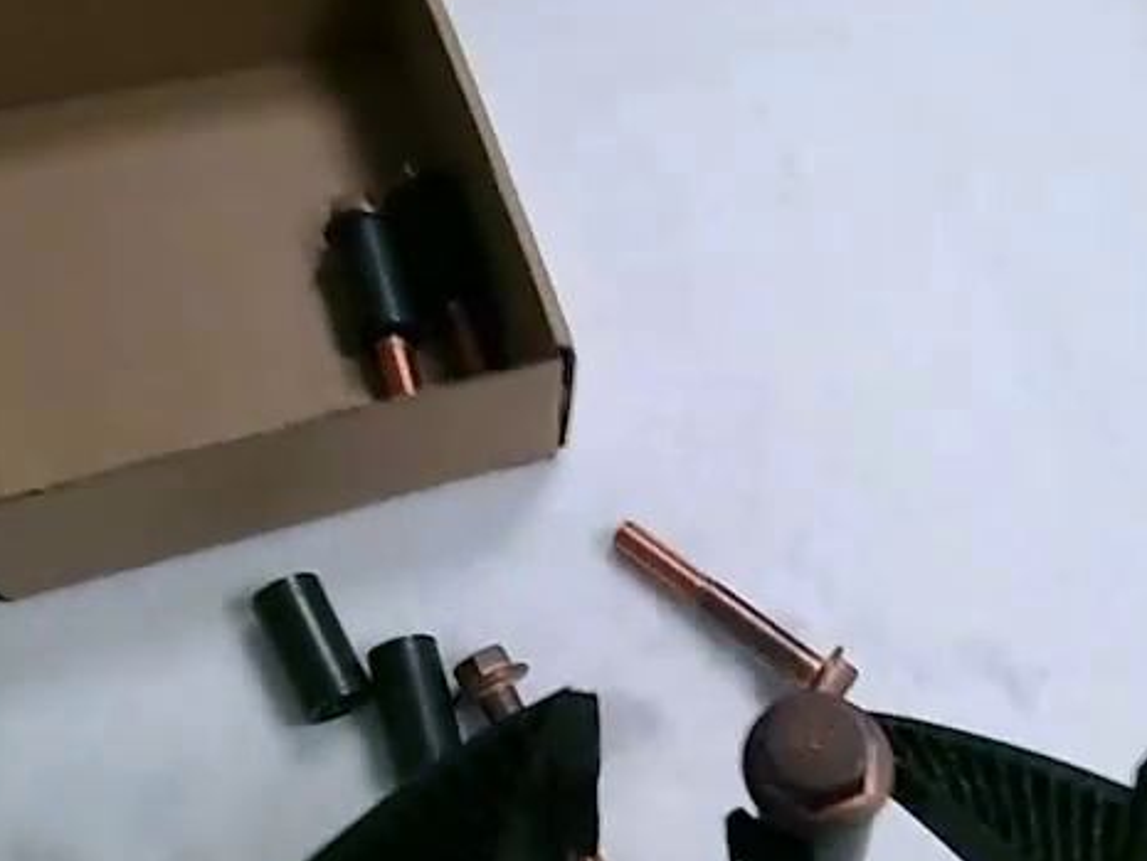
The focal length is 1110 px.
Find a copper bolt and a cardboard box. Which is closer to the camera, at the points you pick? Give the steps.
Copper bolt: pixel (807, 664), depth ~ 29.1 cm
Cardboard box: pixel (109, 159), depth ~ 32.6 cm
Compare the depths: 29.1 < 32.6
Answer: copper bolt
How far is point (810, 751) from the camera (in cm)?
15.5
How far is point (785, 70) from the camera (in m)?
0.38
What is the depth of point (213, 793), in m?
0.27
